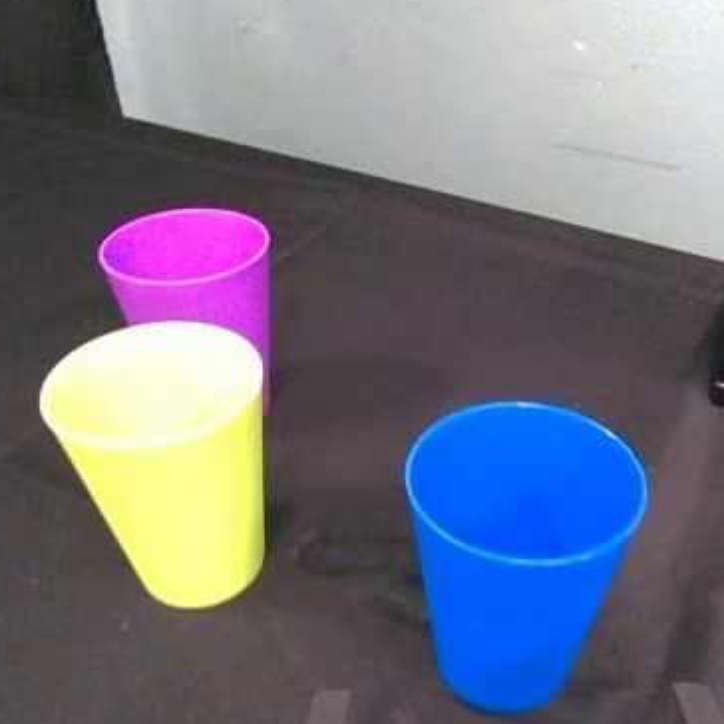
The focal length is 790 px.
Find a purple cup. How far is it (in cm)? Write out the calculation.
Pixel: (191, 289)
Edge pixels: (122, 311), (269, 311)
Size in pixels = 269 − 122 = 147 px
Real size ≈ 5.5 cm
Distance from the camera = focal length × real size / size in pixels = 790 × 5.5 / 147 = 29.6 cm
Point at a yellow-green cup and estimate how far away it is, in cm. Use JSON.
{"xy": [168, 458], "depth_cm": 21.7}
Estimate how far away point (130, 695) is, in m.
0.25
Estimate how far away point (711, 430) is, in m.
0.36
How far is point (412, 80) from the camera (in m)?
0.80
